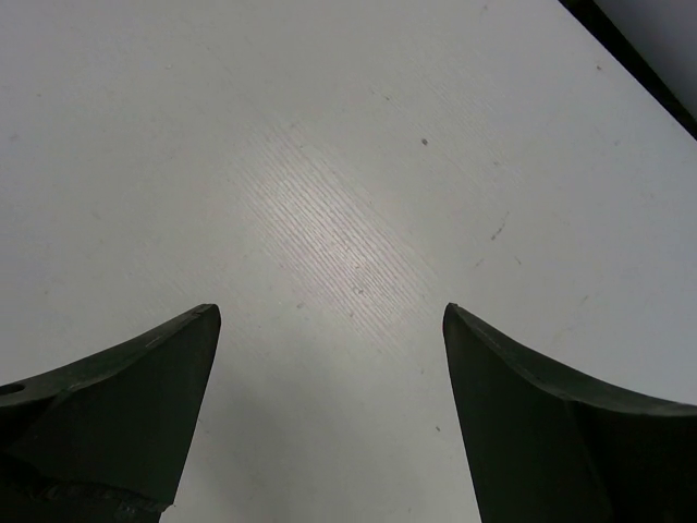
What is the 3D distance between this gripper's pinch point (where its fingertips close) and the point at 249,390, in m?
0.252

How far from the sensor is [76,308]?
1.204 feet

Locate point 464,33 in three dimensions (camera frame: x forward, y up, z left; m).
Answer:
(0.427, 0.237, -0.117)

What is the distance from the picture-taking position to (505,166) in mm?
415

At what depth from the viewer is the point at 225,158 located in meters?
0.394

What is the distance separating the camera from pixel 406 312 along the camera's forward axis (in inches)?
15.36

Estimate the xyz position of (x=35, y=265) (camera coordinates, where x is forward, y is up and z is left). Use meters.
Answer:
(0.369, 0.002, 0.274)

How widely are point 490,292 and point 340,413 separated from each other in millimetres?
177

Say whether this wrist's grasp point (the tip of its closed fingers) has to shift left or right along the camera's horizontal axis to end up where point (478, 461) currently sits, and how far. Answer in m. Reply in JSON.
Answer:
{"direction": "right", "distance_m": 0.041}

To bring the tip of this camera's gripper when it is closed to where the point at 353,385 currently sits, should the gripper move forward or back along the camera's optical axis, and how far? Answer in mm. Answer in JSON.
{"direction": "forward", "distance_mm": 229}

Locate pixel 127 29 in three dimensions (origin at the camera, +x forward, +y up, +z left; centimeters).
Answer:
(40.0, 22.6, 21.0)

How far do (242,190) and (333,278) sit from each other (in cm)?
11.7

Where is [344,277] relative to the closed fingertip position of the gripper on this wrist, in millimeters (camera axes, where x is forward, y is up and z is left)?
(240, 8, -3)

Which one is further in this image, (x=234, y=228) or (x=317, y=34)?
(x=317, y=34)

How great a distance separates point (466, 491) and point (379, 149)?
322 millimetres

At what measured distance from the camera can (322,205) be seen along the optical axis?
0.396m

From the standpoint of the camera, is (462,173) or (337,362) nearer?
(337,362)

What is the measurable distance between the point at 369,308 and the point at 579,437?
0.325 m

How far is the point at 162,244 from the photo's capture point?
37.9 centimetres

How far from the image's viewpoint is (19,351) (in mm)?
359

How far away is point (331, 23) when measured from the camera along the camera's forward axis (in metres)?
0.418

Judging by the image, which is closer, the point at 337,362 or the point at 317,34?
the point at 337,362

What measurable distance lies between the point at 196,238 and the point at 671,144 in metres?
0.481

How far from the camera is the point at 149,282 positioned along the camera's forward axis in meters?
0.375

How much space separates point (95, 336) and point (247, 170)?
0.197m
